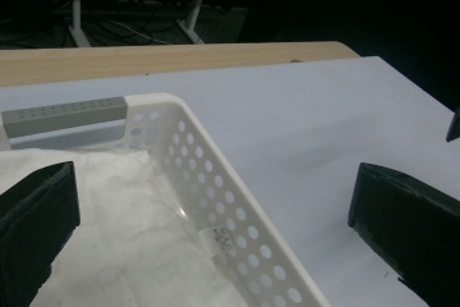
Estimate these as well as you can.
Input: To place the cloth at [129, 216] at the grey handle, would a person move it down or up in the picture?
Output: Up.
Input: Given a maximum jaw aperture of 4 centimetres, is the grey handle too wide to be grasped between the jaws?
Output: Nope.
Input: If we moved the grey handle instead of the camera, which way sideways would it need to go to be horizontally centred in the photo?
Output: Right.
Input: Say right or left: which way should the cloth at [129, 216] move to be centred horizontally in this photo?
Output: Right.
